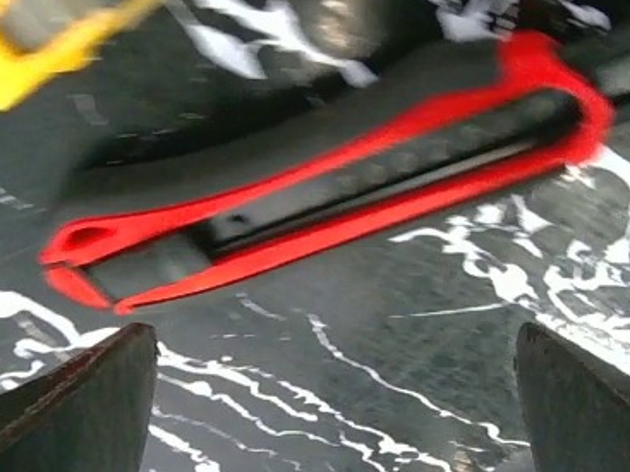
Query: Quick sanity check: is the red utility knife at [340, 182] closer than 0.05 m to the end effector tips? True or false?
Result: true
